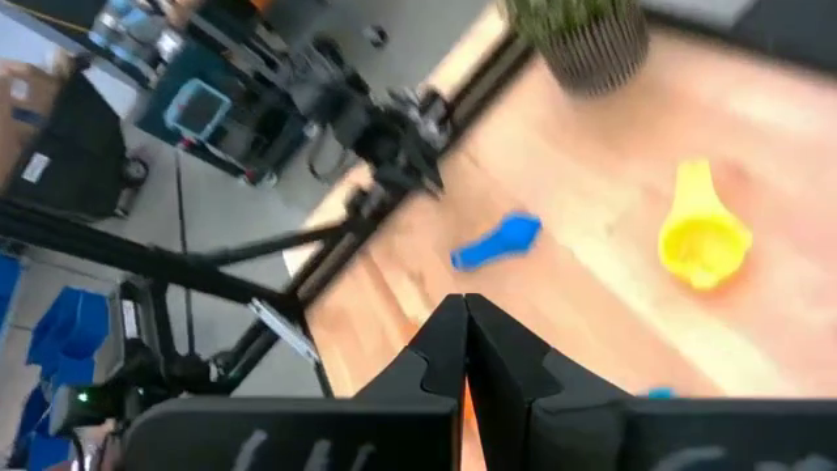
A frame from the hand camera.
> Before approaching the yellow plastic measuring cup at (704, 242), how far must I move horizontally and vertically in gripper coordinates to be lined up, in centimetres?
27.2 cm right and 9.5 cm down
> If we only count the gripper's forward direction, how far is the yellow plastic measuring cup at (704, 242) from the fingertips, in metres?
Approximately 0.294 m
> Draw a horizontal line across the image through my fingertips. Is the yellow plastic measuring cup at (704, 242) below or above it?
Above
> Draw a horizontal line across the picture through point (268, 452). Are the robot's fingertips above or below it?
Above
